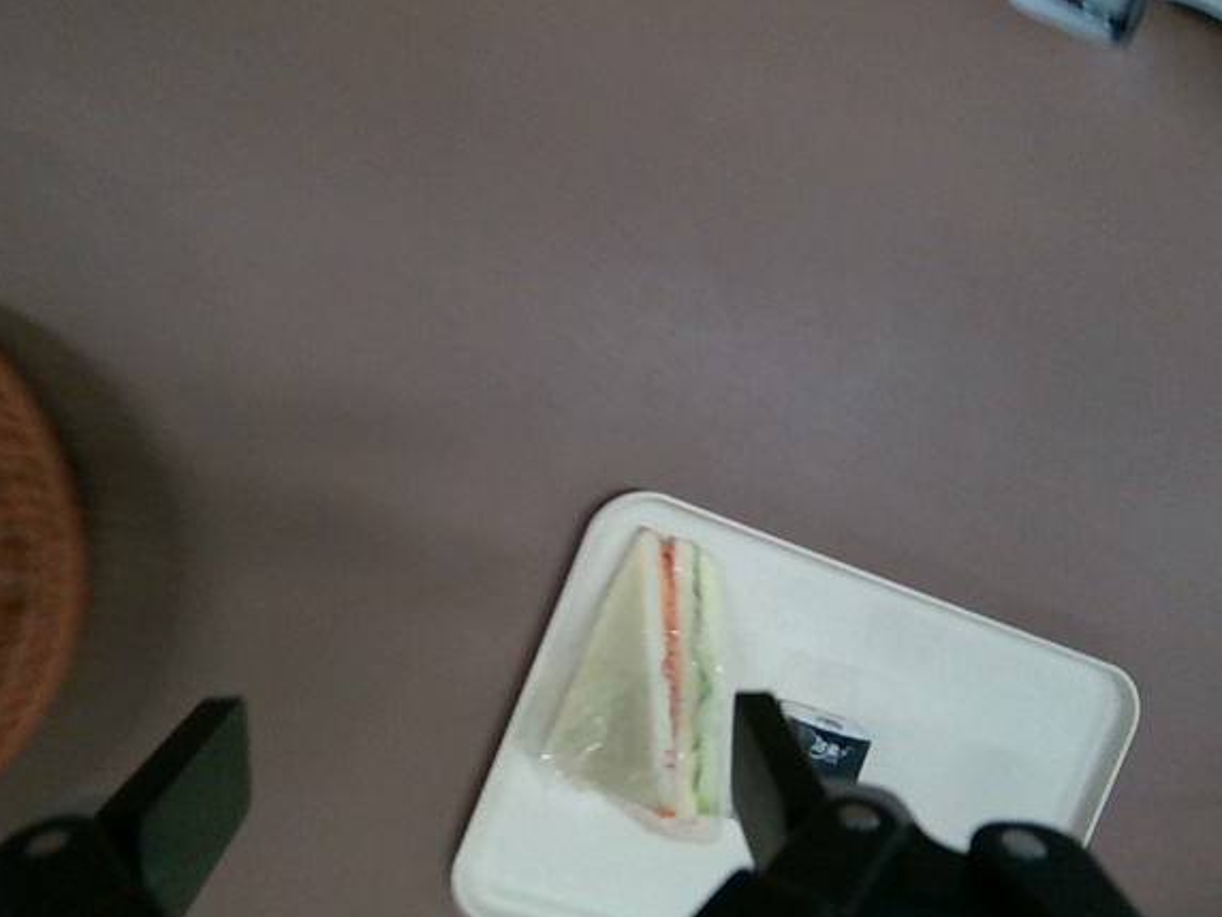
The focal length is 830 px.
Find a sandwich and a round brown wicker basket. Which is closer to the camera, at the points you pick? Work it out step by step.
Sandwich: pixel (637, 729), depth ≈ 46.7 cm
Round brown wicker basket: pixel (1, 516), depth ≈ 39.7 cm
Compare the depths: 39.7 < 46.7
Closer to the camera: round brown wicker basket
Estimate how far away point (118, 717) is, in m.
0.426
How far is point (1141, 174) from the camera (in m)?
0.498
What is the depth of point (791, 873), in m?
0.089
